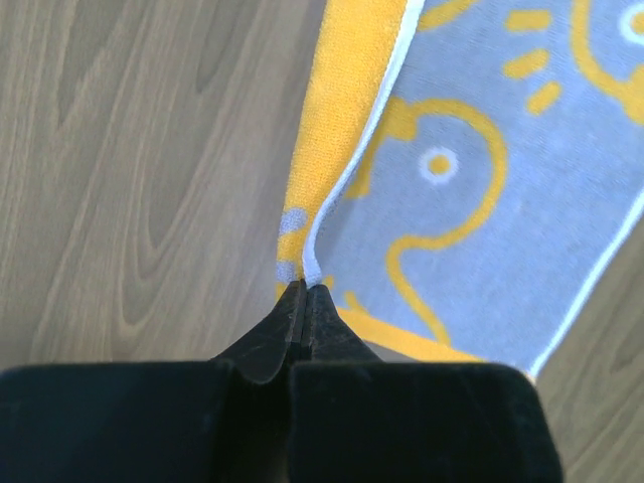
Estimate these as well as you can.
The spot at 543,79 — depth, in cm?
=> About 19.8 cm
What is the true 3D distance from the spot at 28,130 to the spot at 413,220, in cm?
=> About 23.2 cm
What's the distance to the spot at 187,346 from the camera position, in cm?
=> About 25.2 cm
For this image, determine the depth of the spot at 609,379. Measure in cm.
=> About 22.9 cm
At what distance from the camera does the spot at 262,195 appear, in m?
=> About 0.226 m
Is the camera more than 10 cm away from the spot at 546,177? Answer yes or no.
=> Yes
